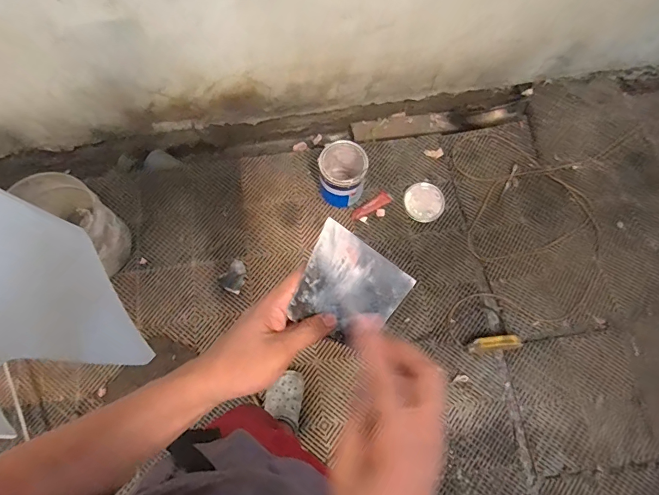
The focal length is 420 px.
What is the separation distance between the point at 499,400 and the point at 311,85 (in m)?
1.275

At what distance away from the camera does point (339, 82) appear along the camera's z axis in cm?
153.8

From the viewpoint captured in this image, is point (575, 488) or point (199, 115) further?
point (199, 115)

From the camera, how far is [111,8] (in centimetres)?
111.7

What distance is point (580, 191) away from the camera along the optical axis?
1566 millimetres

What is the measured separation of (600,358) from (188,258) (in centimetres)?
147.0

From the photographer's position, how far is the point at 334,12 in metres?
1.249

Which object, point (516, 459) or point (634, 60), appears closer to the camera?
point (516, 459)

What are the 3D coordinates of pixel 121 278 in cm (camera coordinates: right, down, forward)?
(-73.5, 10.9, 148.2)

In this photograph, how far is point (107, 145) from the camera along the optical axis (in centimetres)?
174.3

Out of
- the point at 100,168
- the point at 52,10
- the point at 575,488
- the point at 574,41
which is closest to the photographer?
the point at 52,10

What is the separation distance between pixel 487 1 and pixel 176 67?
0.997 meters

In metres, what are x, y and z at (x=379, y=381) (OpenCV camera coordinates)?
(0.035, 0.094, 0.292)

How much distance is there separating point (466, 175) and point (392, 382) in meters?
1.437

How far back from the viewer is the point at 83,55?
4.177ft

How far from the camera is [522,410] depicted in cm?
138.8

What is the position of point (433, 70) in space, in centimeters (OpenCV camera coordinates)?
(38.2, -65.3, 154.3)

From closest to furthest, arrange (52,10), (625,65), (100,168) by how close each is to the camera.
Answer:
1. (52,10)
2. (625,65)
3. (100,168)

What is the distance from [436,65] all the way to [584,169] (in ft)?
2.226

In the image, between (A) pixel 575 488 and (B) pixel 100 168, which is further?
(B) pixel 100 168

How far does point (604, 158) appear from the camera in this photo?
1.569m

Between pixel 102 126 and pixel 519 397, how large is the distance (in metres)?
1.787

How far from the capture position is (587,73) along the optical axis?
1655 mm
